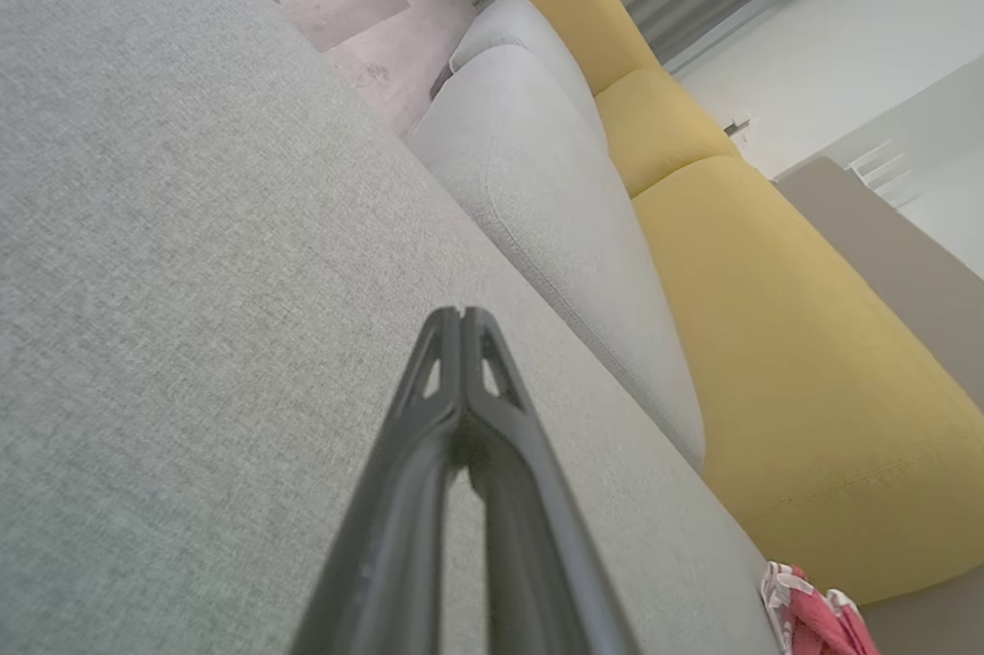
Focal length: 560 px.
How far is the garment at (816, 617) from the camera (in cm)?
46.8
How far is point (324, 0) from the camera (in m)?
1.439
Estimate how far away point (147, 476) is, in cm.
13.8
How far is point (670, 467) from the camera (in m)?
0.467
